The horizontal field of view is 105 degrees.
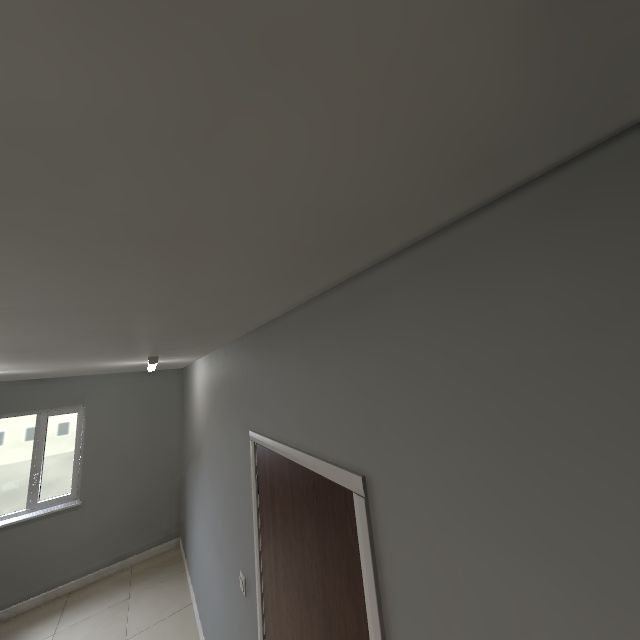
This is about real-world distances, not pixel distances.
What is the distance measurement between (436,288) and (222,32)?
48.1 cm

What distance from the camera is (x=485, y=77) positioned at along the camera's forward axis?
0.779 ft

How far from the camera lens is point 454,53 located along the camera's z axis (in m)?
0.216

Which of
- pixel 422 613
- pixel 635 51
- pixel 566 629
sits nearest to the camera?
pixel 635 51

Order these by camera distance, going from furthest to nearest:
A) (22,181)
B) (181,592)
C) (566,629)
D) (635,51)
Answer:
(181,592) > (566,629) > (22,181) > (635,51)

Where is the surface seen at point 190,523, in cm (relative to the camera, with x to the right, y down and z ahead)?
(-159.2, 250.2, 303.0)

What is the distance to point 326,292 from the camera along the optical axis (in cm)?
83.5

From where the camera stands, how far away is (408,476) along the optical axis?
557mm

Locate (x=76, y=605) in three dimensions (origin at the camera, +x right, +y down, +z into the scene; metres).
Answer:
(-2.775, 3.254, 2.809)

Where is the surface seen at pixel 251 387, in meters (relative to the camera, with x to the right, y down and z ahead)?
(-0.391, 0.385, 1.405)

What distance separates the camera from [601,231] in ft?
1.076

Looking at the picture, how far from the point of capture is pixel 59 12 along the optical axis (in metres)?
0.170

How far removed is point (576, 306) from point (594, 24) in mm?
297

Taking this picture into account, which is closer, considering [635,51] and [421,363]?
[635,51]

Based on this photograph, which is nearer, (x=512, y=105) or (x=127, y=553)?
(x=512, y=105)

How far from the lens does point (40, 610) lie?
9.160ft

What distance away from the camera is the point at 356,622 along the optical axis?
67.9cm

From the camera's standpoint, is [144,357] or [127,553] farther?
[127,553]

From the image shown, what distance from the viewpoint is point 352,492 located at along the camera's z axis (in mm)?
707

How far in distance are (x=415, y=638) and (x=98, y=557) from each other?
4741mm

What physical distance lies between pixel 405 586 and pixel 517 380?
1.776 feet

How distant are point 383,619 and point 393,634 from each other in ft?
0.100

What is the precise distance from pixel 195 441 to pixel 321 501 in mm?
2671
